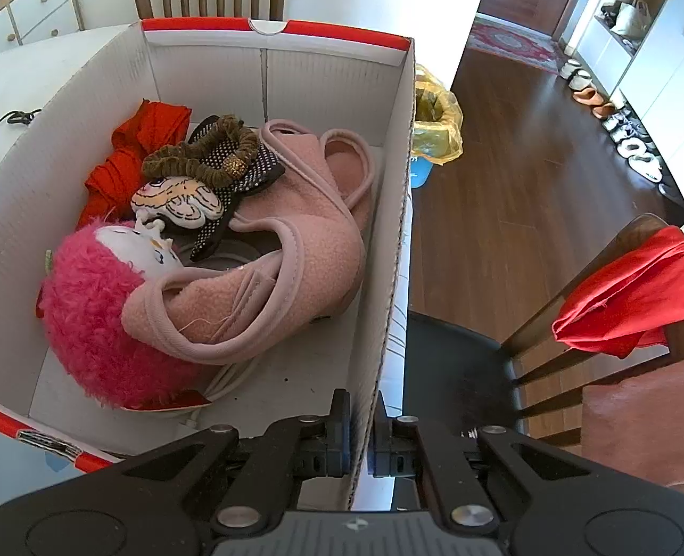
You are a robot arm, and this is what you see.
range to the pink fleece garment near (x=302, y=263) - 0.152 m
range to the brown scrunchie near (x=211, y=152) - 0.246 m
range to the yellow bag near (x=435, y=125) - 1.066 m
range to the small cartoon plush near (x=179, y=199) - 0.213 m
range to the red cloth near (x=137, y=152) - 0.243 m
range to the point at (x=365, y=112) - 0.286 m
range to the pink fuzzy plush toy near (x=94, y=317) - 0.139 m
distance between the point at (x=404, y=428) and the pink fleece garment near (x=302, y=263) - 0.078 m
